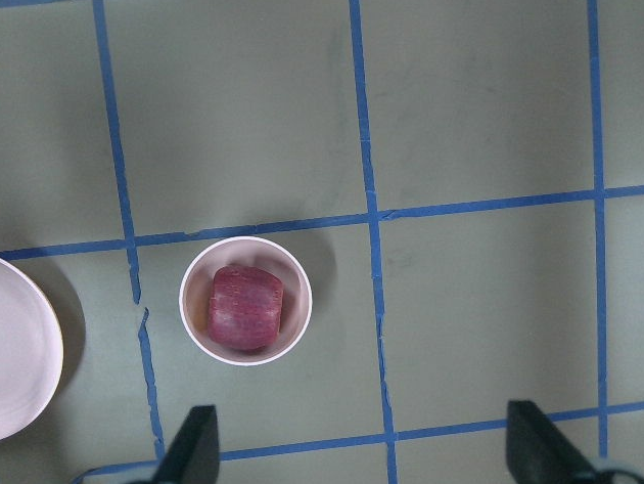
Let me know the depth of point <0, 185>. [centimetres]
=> 45.7 centimetres.
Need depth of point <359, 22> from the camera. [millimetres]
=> 453 millimetres.
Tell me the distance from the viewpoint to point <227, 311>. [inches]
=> 16.9 inches.
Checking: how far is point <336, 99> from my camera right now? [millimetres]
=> 461 millimetres.
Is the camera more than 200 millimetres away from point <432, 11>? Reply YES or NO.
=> YES.
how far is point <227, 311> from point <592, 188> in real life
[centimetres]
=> 38.3 centimetres.
